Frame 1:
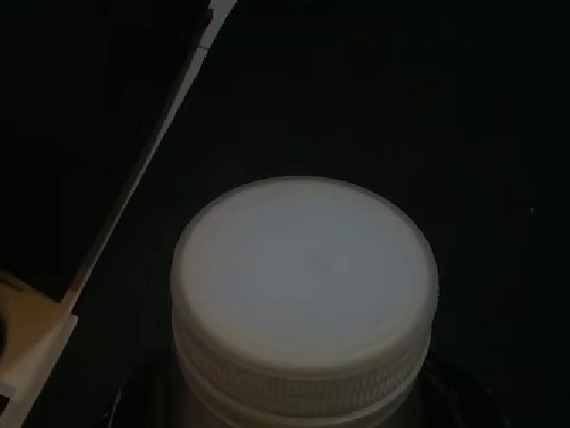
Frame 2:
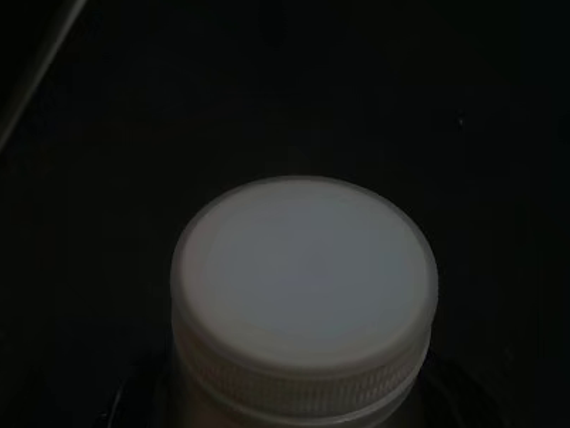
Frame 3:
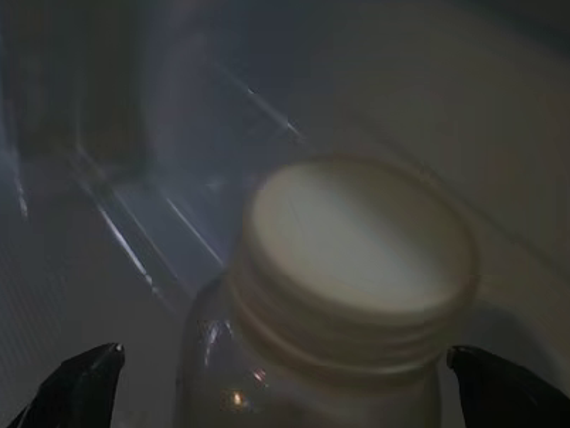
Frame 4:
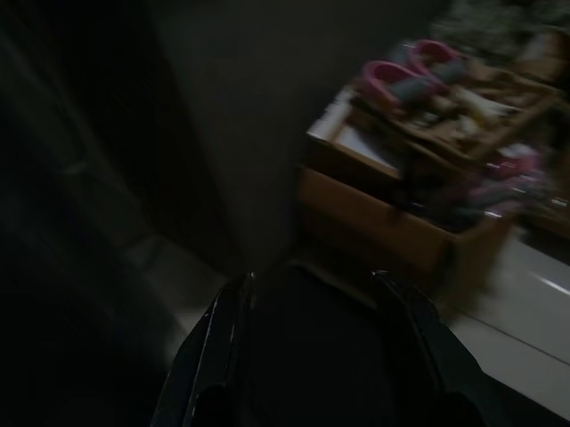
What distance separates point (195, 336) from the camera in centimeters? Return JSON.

{"answer_cm": 7.9}

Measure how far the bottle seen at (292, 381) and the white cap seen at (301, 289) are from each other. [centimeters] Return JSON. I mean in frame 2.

{"answer_cm": 1.2}

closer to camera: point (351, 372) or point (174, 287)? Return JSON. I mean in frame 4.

{"answer": "point (351, 372)"}

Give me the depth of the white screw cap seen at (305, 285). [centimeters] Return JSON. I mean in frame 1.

{"answer_cm": 7.1}

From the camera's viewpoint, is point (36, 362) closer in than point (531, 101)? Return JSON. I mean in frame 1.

{"answer": true}

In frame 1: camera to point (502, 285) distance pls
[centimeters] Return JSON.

{"answer_cm": 41.3}

